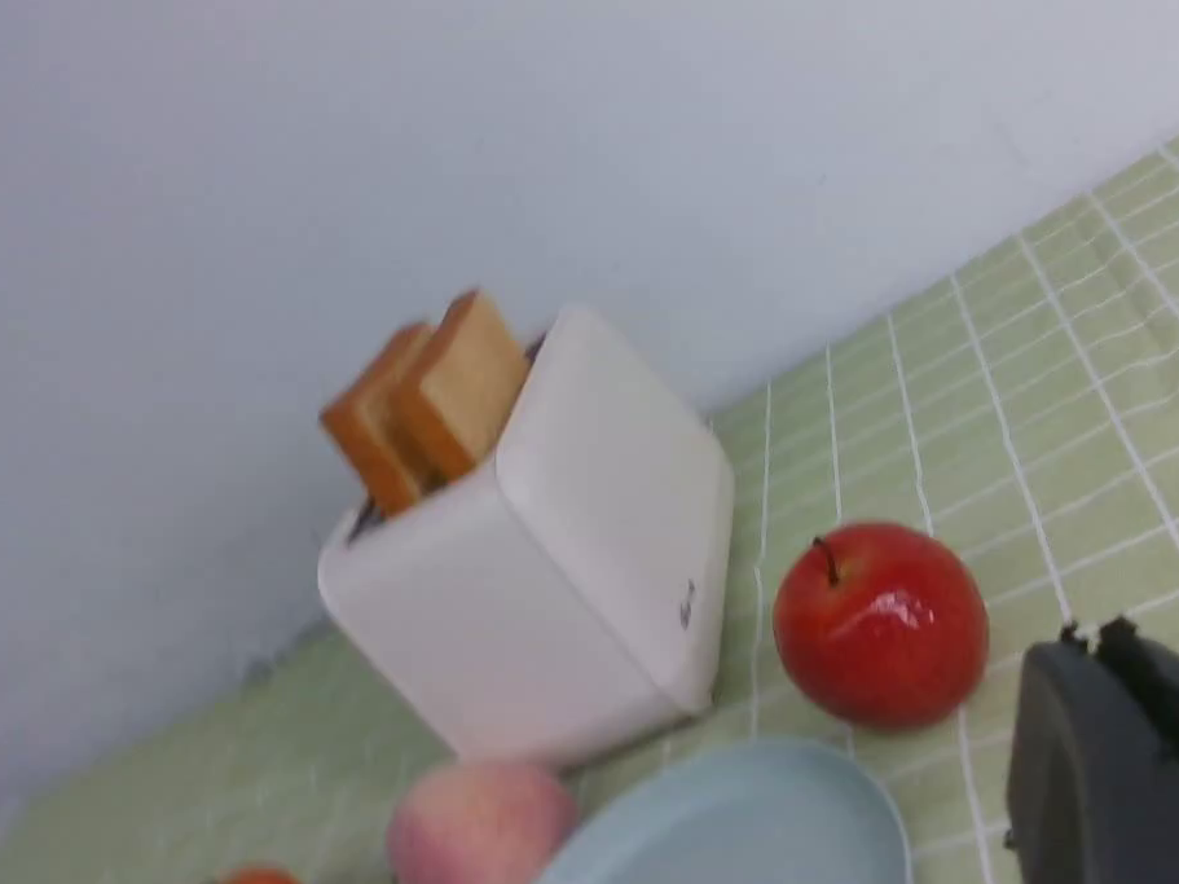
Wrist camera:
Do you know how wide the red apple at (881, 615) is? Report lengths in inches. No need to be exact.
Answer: 3
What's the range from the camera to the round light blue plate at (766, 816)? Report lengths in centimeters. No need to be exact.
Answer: 46
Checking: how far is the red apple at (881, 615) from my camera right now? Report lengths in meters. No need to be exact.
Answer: 0.42
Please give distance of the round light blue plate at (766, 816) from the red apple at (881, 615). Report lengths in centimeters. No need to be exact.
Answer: 10
